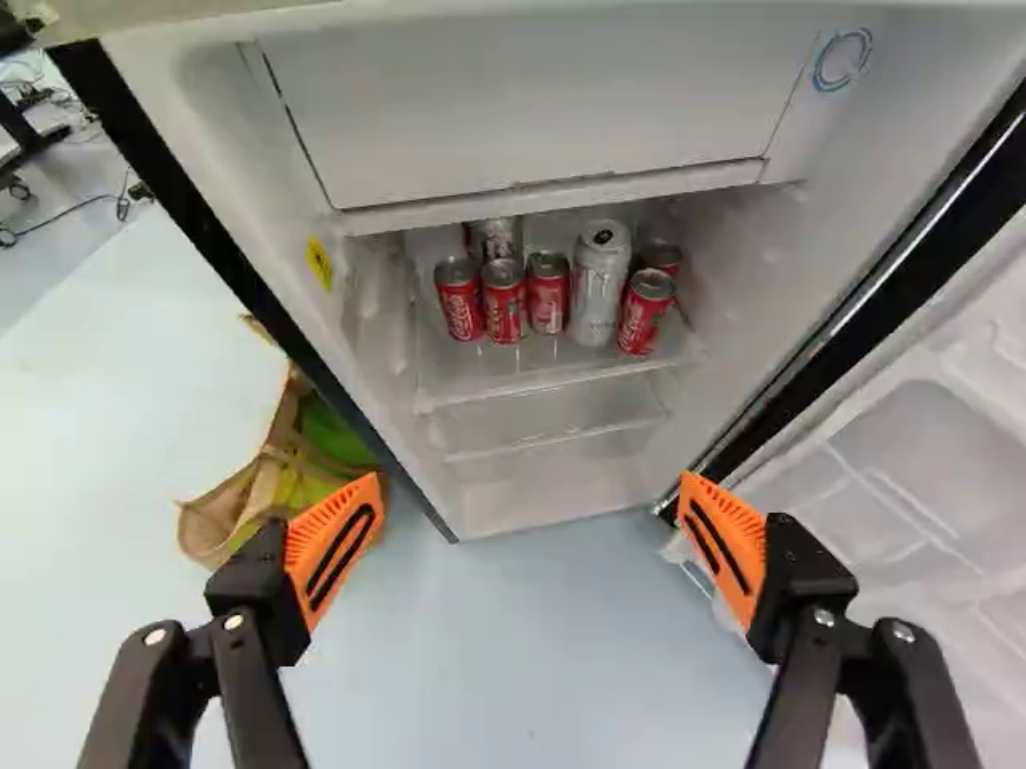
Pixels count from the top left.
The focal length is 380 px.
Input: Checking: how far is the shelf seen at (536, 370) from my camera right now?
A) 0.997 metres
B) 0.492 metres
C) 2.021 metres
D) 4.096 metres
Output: B
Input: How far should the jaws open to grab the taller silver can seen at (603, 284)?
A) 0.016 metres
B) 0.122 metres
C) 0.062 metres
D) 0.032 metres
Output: C
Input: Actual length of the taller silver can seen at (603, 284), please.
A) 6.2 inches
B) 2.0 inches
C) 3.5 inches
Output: A
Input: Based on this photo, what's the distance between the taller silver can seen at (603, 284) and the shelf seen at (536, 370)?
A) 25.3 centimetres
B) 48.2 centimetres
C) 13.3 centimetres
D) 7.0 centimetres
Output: C
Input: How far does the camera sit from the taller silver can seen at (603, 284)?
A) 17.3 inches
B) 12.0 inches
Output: A
